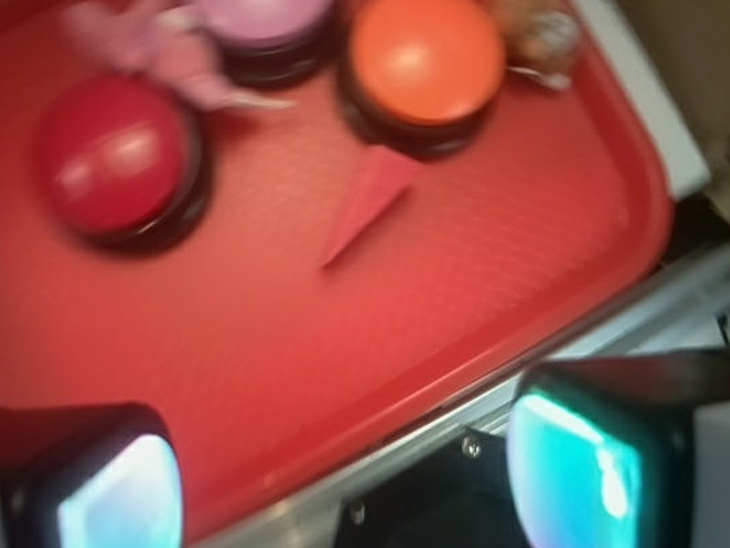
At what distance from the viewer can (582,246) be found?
9.77 inches

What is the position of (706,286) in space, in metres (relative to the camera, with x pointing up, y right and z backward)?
(-0.007, 0.189, -0.239)

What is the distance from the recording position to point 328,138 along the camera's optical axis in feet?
0.775

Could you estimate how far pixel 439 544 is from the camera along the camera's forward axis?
20.6cm

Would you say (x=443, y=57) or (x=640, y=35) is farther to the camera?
(x=640, y=35)

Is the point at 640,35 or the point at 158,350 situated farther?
the point at 640,35

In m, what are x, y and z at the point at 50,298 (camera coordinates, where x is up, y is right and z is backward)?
(-0.013, -0.159, -0.213)

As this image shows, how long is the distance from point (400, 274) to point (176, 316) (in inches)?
4.57

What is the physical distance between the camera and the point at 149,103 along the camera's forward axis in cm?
19.9

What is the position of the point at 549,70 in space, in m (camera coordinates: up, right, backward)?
(0.112, 0.102, -0.243)

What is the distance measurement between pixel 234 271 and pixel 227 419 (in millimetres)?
73

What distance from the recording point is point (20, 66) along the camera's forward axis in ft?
0.730

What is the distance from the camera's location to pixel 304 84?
0.777 ft

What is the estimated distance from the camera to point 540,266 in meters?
0.244

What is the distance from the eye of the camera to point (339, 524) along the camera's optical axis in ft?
0.677

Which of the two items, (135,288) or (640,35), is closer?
(135,288)

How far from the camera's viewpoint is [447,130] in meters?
0.222

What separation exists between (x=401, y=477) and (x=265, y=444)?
6.8cm

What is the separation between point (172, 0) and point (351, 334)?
0.209 metres

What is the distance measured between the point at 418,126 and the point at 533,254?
0.094 m

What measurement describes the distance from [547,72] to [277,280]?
0.186 m
